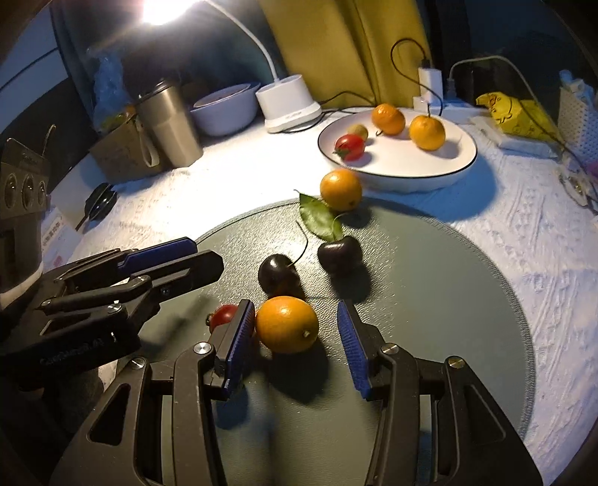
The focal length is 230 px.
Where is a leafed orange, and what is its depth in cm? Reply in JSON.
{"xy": [341, 189], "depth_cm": 17.1}
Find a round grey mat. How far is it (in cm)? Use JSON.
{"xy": [449, 299], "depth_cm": 11.8}
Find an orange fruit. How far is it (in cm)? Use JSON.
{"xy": [287, 324], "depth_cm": 10.2}
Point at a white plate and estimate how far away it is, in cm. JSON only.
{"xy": [404, 165], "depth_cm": 20.9}
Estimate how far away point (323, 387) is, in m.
0.108
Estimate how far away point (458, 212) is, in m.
0.160
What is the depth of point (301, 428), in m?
0.094
